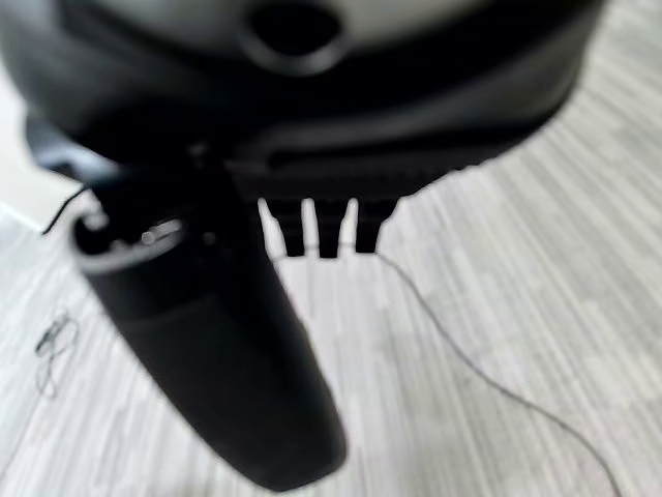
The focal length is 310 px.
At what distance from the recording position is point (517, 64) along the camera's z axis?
0.046 m

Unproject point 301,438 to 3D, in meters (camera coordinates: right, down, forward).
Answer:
(-0.007, 0.043, 0.076)

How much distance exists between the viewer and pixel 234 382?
65 millimetres

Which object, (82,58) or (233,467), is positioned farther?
(233,467)

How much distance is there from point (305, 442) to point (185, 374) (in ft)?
0.115

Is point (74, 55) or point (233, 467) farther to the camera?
point (233, 467)

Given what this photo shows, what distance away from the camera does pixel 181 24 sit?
0.140 feet

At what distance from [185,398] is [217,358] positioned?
0.46 inches

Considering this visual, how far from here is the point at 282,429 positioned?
7.3cm

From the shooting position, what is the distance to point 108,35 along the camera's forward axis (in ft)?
0.143

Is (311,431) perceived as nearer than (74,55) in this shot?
No

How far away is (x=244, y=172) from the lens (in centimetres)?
6.2

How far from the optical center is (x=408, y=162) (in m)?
0.062

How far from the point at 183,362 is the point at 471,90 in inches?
2.70

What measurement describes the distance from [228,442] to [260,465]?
1.1cm

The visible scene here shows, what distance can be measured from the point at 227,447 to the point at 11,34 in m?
0.085

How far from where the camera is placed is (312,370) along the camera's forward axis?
7.5 centimetres

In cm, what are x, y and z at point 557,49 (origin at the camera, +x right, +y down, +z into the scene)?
(3.4, -3.2, 4.7)

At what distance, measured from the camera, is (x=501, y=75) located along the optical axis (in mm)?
47

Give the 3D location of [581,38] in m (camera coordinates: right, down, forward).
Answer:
(0.039, -0.035, 0.048)
